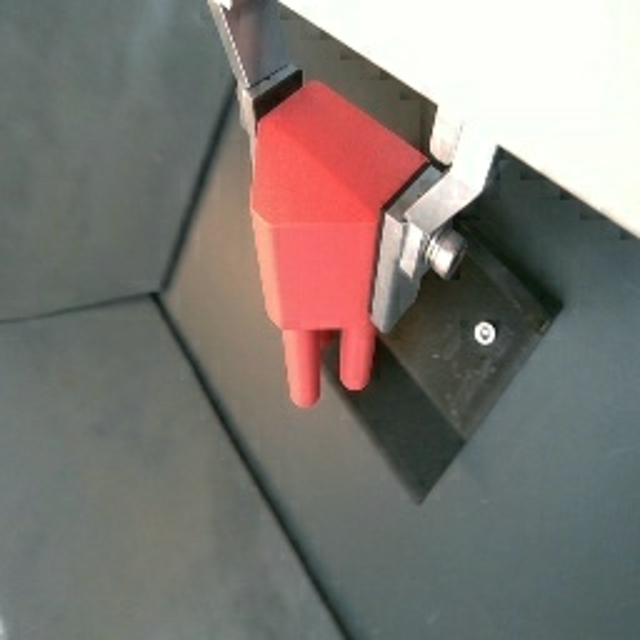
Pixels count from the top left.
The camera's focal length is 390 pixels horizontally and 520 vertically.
**quick check: the spot at (x=256, y=466) or the fixture at (x=476, y=353) closer to cam?**
fixture at (x=476, y=353)

**Guess how far the spot at (x=223, y=231) is from the lens. Measure in metres. No need to be exact.**
0.35

**depth check: the spot at (x=18, y=393) beyond the spot at (x=481, y=593)? Reply YES or NO.**
YES

**Say how far the spot at (x=223, y=231) is from the fixture at (x=476, y=353). Measure in metres. No need to be exact.**
0.22

**please estimate depth for the spot at (x=236, y=508)
Measure in metres. No need to be exact.**
0.32

**I'd like the distance from the camera to the spot at (x=91, y=403). Measure in metres. No need to be exact.**
0.37

**Does the spot at (x=211, y=388) sit beyond the 0.2 meters mark from the camera? Reply YES or NO.**
YES

